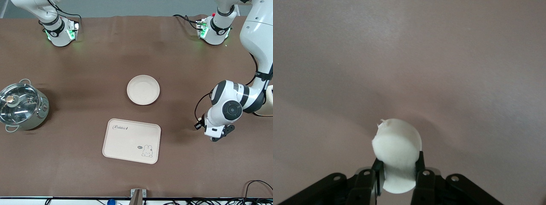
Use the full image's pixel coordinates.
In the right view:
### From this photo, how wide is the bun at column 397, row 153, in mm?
approx. 36 mm

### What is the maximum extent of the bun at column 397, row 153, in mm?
approx. 64 mm

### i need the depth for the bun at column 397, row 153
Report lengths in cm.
approx. 13.3 cm

